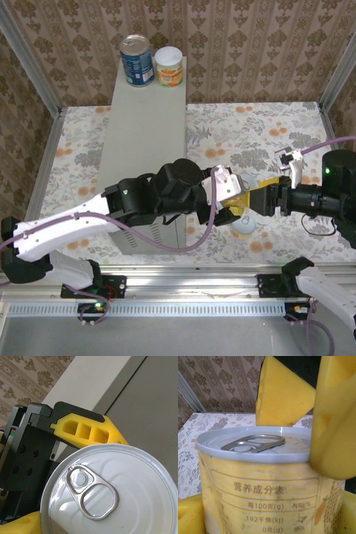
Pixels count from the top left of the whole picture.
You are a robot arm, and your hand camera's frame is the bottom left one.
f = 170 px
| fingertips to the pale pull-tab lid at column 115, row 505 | 12mm |
